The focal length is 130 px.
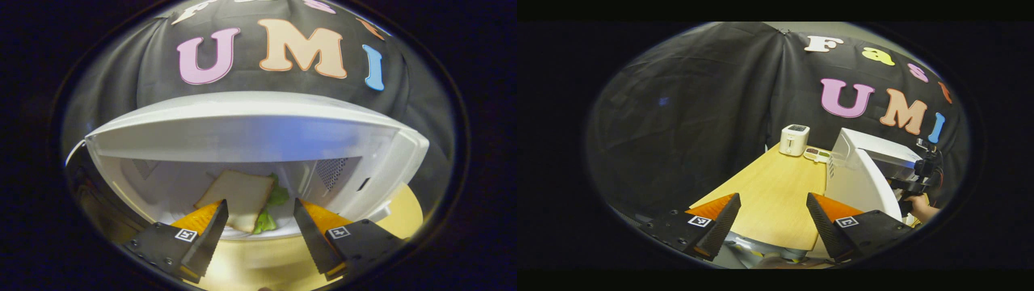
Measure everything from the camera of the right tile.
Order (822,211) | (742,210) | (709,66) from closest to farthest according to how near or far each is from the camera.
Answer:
1. (822,211)
2. (742,210)
3. (709,66)

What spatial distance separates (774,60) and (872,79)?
0.609m

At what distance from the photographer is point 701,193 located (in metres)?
0.563

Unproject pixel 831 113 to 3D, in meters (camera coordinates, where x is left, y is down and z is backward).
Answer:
(-0.338, -0.227, -0.705)

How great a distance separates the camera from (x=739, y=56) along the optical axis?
17.94 inches

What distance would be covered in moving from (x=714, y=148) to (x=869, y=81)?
939 mm

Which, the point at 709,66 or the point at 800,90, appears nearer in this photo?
the point at 709,66

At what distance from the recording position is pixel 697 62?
318 millimetres

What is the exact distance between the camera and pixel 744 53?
46.2 cm

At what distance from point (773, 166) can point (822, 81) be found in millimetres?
614

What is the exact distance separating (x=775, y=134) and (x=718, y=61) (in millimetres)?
624

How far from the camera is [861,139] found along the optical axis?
13.93 inches

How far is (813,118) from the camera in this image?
0.759 m

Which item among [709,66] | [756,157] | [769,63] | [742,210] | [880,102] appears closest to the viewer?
[742,210]

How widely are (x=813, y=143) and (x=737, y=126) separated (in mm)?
488

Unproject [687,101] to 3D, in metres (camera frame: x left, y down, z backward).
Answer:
(0.329, -0.194, -0.373)

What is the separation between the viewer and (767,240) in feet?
0.737

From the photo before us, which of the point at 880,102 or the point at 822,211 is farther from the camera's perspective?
the point at 880,102

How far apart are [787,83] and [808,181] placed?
0.652 meters

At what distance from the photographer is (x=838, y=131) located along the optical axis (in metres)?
0.729

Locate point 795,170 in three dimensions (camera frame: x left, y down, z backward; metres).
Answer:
(-0.088, 0.113, -0.534)

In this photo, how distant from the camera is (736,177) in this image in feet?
1.412

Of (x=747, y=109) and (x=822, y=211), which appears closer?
(x=822, y=211)
